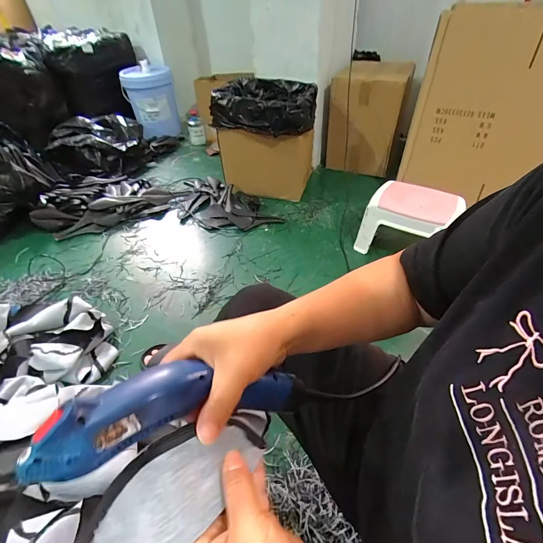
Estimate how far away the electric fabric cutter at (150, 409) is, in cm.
25.8
